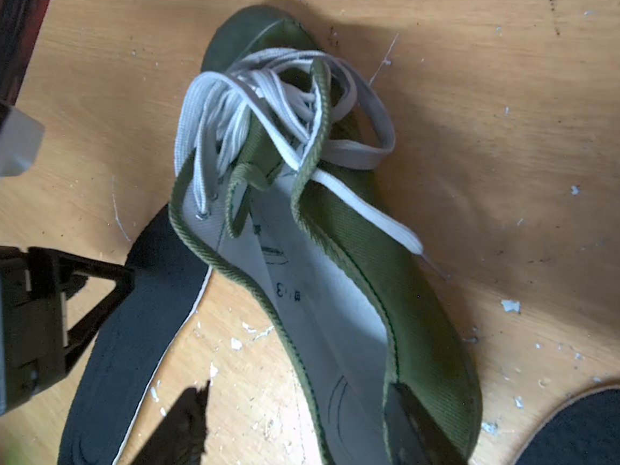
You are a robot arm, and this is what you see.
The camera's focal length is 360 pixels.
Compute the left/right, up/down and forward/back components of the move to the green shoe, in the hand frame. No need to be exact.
The displacement from the fingertips to the green shoe in the end-effector frame is 0 inches left, 2 inches up and 3 inches forward.
